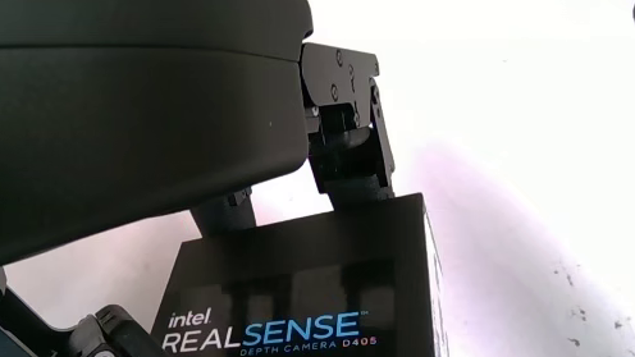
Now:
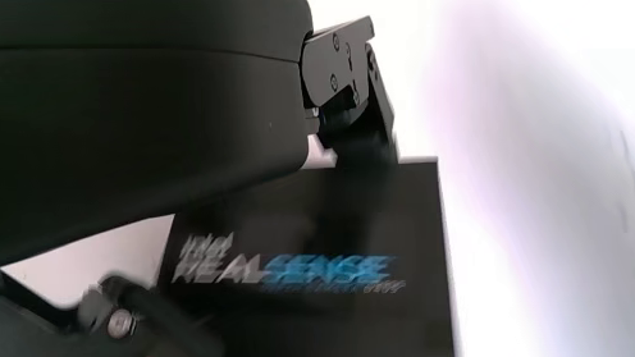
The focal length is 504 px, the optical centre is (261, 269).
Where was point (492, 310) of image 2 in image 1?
out of view
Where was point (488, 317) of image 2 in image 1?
out of view
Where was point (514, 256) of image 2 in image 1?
out of view
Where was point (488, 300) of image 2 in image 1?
out of view
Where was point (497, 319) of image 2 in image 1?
out of view
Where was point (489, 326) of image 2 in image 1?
out of view
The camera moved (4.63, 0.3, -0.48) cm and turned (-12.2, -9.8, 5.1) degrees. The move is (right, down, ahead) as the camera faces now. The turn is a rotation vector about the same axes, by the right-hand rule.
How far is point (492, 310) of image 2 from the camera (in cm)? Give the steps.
In image 1: out of view, so can't triangulate
Estimated depth ≈ 20.6 cm
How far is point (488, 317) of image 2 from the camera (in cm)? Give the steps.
In image 1: out of view, so can't triangulate
Estimated depth ≈ 20.5 cm
